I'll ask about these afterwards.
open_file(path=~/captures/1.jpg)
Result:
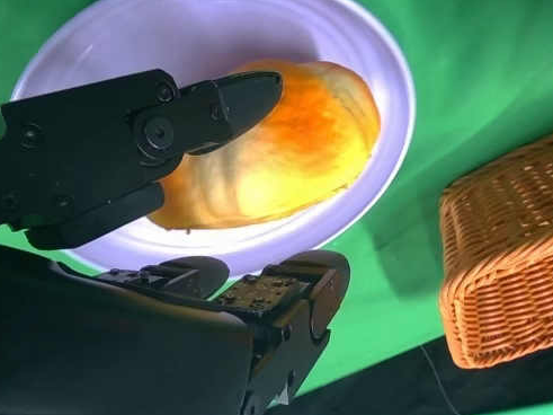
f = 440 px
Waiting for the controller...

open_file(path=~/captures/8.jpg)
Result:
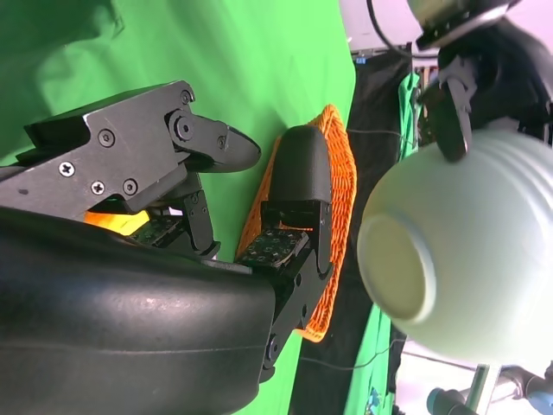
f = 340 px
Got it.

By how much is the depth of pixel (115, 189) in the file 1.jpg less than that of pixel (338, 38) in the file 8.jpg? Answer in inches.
23.1 inches.

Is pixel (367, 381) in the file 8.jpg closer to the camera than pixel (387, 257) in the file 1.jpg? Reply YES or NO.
NO.

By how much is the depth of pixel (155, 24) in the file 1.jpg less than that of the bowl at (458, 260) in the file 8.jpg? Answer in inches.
1.5 inches.

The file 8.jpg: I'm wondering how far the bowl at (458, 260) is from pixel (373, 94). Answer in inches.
About 41.6 inches.

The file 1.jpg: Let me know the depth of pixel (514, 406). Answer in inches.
About 27.6 inches.

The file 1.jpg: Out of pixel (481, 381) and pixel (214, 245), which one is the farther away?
Pixel (481, 381).

